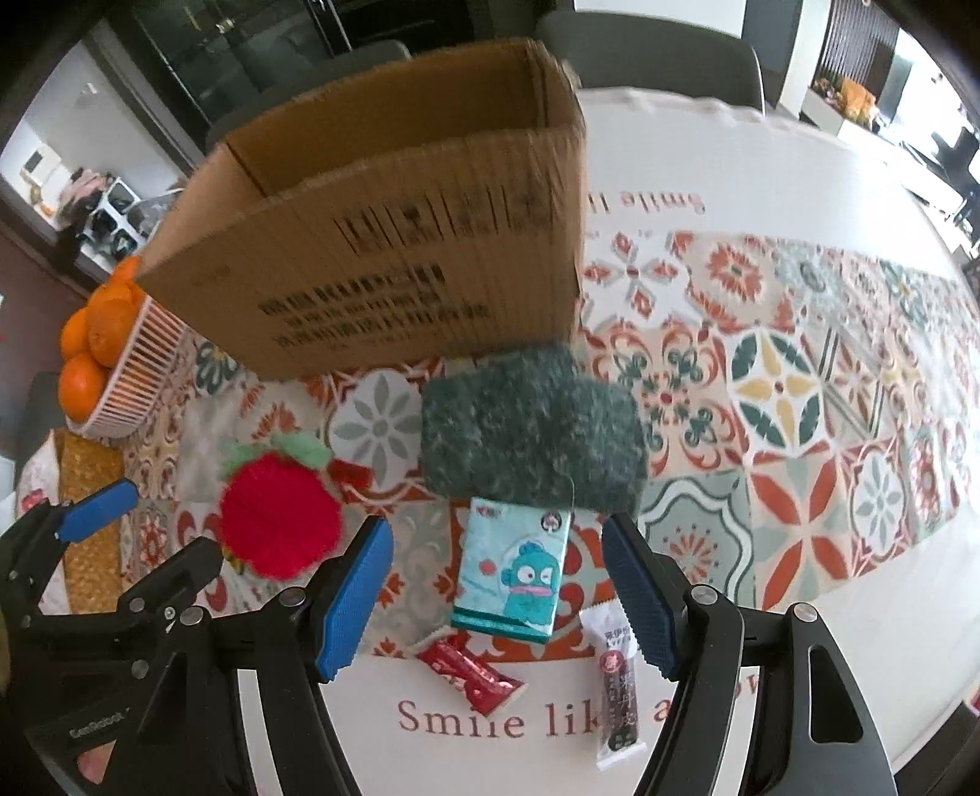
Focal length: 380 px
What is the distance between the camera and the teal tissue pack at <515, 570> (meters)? 0.177m
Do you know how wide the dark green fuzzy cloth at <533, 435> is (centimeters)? 12.5cm
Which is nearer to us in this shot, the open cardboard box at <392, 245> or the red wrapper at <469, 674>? the open cardboard box
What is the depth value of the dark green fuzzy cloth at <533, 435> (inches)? 7.8in
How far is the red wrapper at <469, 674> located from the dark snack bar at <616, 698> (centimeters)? 8.3cm
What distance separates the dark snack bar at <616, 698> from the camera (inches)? 6.2in
